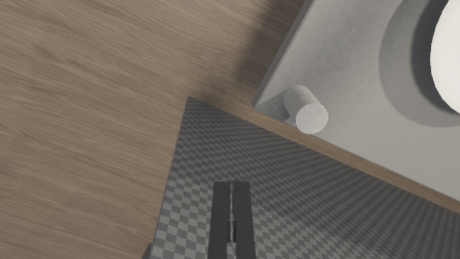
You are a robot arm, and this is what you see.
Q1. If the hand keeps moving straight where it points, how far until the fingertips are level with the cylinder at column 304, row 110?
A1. Approximately 0.155 m.

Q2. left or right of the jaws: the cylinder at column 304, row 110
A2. Right, no doubt.

